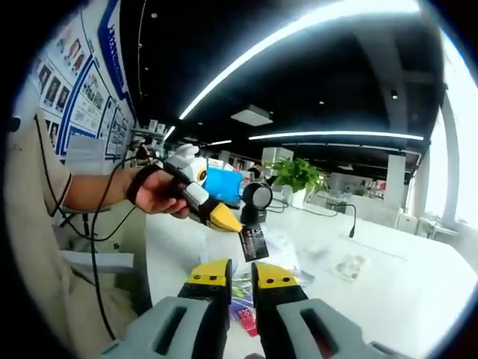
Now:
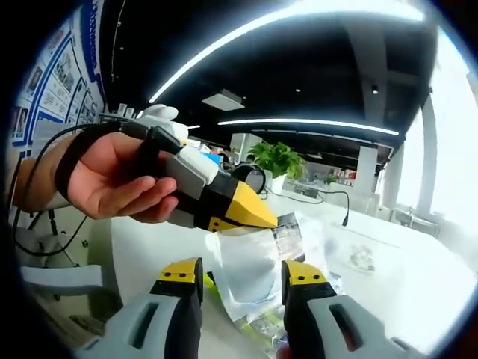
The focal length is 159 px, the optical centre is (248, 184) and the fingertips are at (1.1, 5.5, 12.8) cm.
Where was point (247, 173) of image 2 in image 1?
[254, 191]
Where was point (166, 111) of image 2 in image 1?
[189, 149]
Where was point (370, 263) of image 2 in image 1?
[357, 271]
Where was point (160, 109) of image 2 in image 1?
[185, 149]
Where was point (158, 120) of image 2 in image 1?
[183, 160]
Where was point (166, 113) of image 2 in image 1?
[189, 151]
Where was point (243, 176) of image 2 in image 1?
[252, 193]
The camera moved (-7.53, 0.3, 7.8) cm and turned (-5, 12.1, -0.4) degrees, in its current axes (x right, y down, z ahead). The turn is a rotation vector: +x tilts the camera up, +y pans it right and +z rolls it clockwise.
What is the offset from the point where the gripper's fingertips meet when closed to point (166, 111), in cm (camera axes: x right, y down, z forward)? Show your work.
Match in image 1: (189, 149)
Lens distortion: too large to triangulate
Depth ≈ 15.6 cm
Right of the camera ≈ -9.7 cm
Down from the camera ≈ -8.7 cm
Offset = (right, down, depth) - fingertips = (-9.7, -8.7, 15.6) - (1.1, 5.5, 12.8) = (-10.8, -14.2, 2.8) cm
Is that point where the fingertips would close? no
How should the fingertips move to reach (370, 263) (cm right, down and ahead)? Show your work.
Match in image 1: (357, 271)
Lens distortion: too large to triangulate
Depth ≈ 21.5 cm
Right of the camera ≈ 24.4 cm
Down from the camera ≈ 15.8 cm
Offset = (right, down, depth) - fingertips = (24.4, 15.8, 21.5) - (1.1, 5.5, 12.8) = (23.3, 10.3, 8.7) cm
Is that point where the fingertips would close? no
